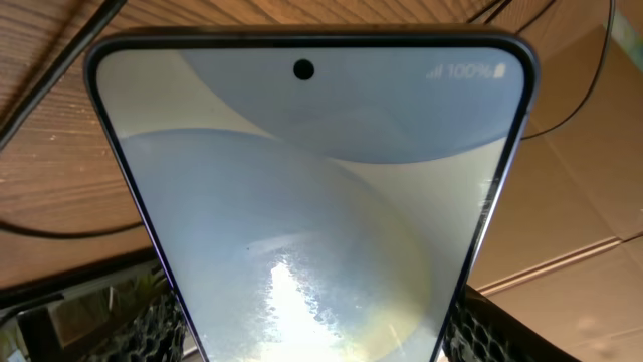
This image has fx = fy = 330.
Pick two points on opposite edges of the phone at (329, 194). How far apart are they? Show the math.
Real span ≈ 7.8 cm
Opposite edges: (132, 194), (497, 194)
Apparent span = 497 − 132 = 365 px
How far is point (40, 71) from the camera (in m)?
0.129
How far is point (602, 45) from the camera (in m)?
0.726
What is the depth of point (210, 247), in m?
0.078
